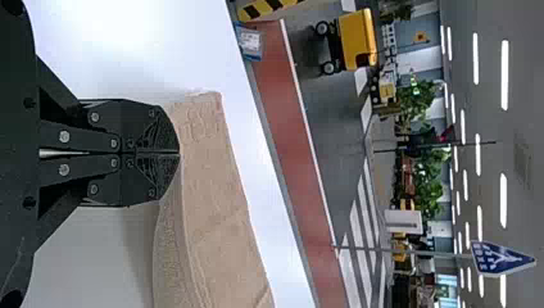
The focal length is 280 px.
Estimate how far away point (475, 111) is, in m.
7.721
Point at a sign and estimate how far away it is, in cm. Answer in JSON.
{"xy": [499, 261], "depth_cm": 275.2}
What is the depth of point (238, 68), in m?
0.558
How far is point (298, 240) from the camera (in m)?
2.701
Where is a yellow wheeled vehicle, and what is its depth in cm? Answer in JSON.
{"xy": [348, 32], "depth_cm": 369.7}
